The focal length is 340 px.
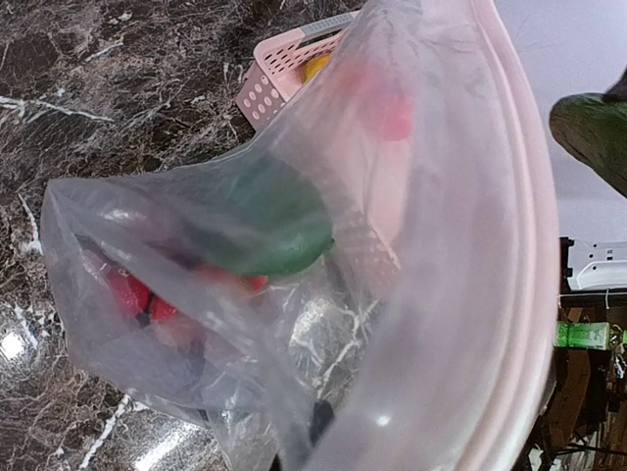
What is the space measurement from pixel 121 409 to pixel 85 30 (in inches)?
14.20

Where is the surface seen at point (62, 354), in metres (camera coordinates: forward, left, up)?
(0.217, 0.201, -0.097)

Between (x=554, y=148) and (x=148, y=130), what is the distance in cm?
67.3

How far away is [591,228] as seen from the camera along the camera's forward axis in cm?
53.6

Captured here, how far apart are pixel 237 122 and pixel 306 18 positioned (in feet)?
0.644

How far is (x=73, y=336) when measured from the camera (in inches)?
8.87

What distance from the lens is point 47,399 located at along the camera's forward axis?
0.664ft

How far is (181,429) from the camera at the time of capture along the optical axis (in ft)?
0.845

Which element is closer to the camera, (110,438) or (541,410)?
(110,438)

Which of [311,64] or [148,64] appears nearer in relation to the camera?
[148,64]

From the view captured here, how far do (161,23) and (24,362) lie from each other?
35.1cm

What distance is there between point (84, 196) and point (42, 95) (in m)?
0.110

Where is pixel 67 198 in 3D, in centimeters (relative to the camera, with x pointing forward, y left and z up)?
(23.3, 20.0, 3.2)

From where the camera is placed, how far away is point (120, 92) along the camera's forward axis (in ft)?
0.858

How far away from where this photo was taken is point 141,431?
240 mm

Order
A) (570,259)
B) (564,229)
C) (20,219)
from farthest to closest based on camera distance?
(564,229) → (570,259) → (20,219)

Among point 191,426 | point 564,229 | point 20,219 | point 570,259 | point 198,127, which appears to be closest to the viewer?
point 20,219

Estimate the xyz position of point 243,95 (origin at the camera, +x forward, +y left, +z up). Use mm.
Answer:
(295, 58, 133)

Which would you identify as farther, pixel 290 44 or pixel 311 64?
pixel 311 64

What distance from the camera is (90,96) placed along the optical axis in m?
0.247

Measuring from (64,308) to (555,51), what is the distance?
74.7 centimetres

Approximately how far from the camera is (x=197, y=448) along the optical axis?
261 mm

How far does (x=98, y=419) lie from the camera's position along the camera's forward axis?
0.222 meters
